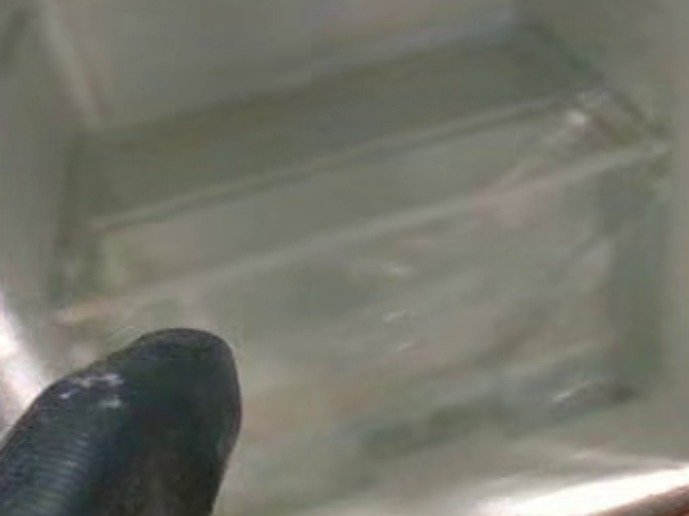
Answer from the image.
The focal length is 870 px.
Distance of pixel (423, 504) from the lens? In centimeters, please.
61.4

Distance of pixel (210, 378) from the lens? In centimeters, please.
9.2

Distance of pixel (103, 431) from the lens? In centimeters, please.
7.2

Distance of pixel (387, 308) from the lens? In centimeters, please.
57.4

